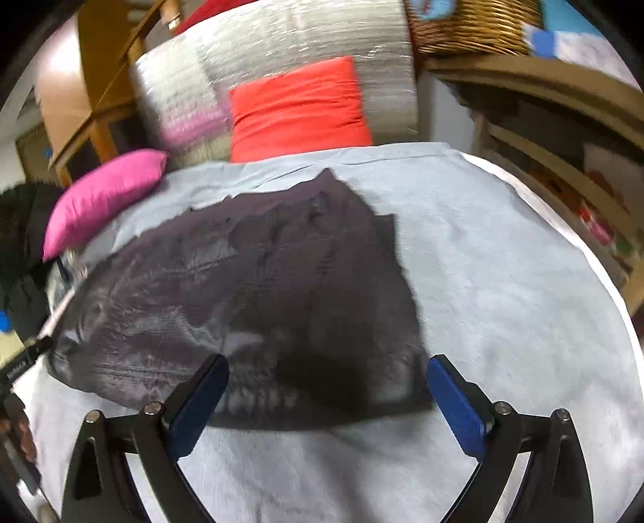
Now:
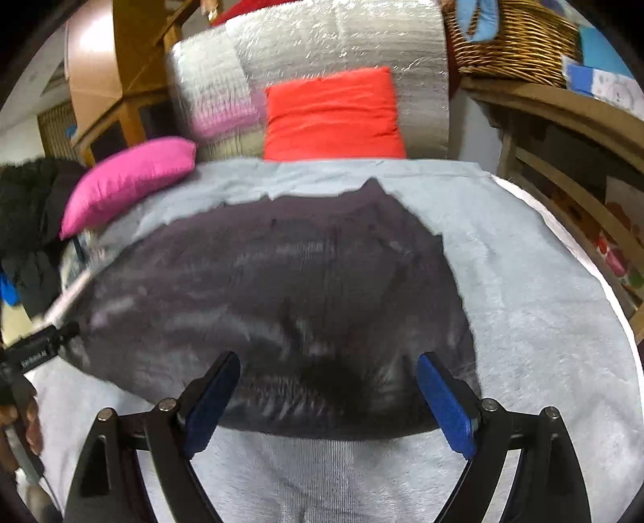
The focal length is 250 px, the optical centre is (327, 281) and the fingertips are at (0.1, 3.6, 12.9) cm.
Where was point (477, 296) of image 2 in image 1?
[440, 277]
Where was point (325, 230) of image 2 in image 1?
[274, 223]
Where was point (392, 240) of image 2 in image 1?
[338, 226]
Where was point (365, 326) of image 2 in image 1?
[317, 318]
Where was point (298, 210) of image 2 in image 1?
[254, 207]
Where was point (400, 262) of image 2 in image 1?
[346, 247]
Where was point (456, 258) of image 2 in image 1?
[415, 239]
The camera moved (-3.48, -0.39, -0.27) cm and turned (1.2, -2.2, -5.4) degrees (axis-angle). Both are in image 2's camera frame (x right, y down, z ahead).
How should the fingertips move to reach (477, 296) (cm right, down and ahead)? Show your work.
Match in image 1: (440, 277)
Lens distortion: too large to triangulate
Estimated depth ≈ 20.8 cm
Right of the camera ≈ 14.5 cm
Down from the camera ≈ 1.5 cm
Offset = (right, down, depth) - fingertips = (14.5, 1.5, 20.8) - (0.1, 3.6, 12.9) = (14.4, -2.1, 7.9) cm
Between the fingers? no
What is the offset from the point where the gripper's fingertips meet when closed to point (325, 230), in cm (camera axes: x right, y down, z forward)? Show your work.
Match in image 1: (274, 223)
Lens distortion: small
With the camera's turn undone = (274, 223) rotated by (-1.2, 2.2, 5.4) degrees = (290, 225)
Shift in x = 290 - 325 = -35 px
Pixels from centre = 290 - 327 = -37 px
Depth = (focal length · move right - pixels from centre · move ahead) / shift = (250 · (-3.48) - (-37) · (-0.27)) / (-35) = (-870 - 9.99) / (-35) = -879.99 / (-35) = 25.1 cm
Right of the camera = (x - centre x) · depth / focal length = (325 - 327) · 25.1 / 250 = -0.2 cm
Down from the camera = (y - centre y) · depth / focal length = (230 - 281) · 25.1 / 250 = -5.1 cm
Offset = (right, down, depth) - fingertips = (-0.2, -5.1, 25.1) - (0.1, 3.6, 12.9) = (-0.3, -8.7, 12.2) cm
Between the fingers? no
